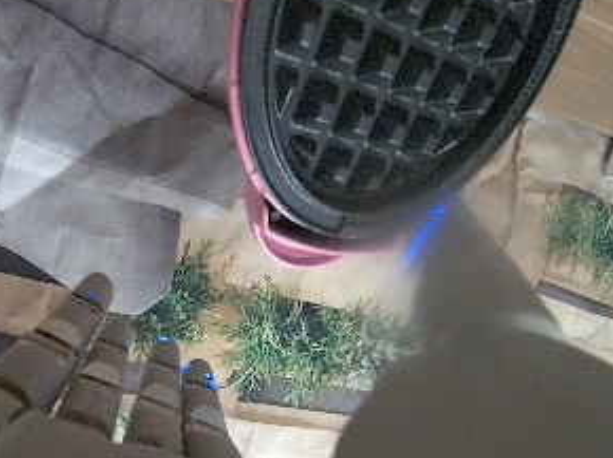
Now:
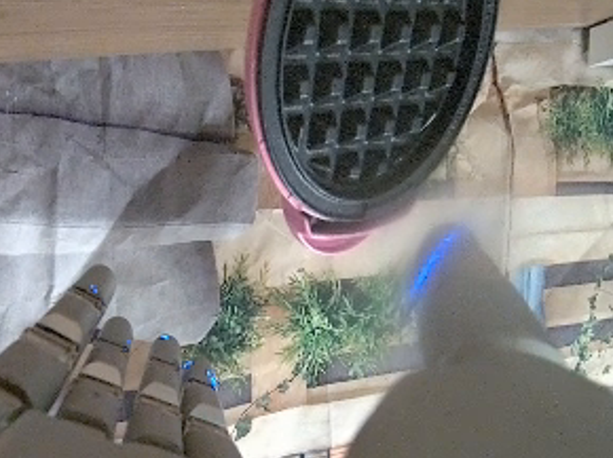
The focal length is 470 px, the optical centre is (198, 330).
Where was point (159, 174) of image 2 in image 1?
[146, 120]
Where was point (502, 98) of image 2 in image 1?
[515, 176]
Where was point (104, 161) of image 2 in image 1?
[90, 83]
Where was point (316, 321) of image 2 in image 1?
[266, 335]
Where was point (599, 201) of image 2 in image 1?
[571, 312]
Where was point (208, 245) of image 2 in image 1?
[175, 216]
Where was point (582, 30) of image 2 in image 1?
[609, 139]
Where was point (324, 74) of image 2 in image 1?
[339, 29]
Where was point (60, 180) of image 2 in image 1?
[32, 83]
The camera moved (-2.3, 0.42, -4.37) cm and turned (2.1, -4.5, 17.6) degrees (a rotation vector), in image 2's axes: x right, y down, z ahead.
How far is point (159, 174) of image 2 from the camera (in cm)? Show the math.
Same point in image 1: (146, 120)
Lens distortion: small, but non-square pixels can throw off triangulation
Estimated depth ~ 48.2 cm
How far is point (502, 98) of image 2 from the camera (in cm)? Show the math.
Same point in image 1: (515, 176)
Lens distortion: small, but non-square pixels can throw off triangulation
Estimated depth ~ 57.3 cm
